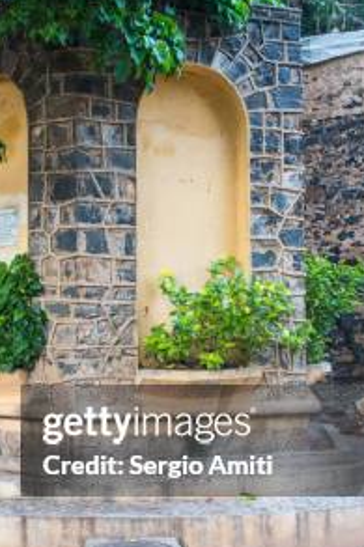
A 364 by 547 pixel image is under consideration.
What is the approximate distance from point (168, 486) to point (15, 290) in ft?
5.03

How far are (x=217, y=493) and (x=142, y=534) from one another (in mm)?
864

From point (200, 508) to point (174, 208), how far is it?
208 cm

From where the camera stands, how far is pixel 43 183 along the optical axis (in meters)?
6.17

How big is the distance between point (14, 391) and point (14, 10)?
7.74 ft

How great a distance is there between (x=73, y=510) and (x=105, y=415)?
75 cm

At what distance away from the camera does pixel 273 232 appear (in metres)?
6.78

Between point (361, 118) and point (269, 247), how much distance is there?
16.6ft

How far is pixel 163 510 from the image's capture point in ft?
18.0

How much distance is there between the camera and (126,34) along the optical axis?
5539 millimetres

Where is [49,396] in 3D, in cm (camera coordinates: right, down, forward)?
(-82, 76, 607)

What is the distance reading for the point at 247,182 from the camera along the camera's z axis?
22.1 feet

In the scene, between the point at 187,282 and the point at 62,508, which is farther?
the point at 187,282

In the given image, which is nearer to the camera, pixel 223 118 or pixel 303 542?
pixel 303 542

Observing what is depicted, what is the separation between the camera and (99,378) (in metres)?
6.11

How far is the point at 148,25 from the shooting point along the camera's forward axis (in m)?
5.75

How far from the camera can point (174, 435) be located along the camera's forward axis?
617cm

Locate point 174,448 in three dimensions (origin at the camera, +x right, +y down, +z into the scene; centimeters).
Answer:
(-5, 109, 614)

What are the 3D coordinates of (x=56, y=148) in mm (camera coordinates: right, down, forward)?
(-788, -789, 6144)

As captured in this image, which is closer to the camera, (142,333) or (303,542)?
(303,542)

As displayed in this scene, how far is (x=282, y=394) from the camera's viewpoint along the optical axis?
655 centimetres
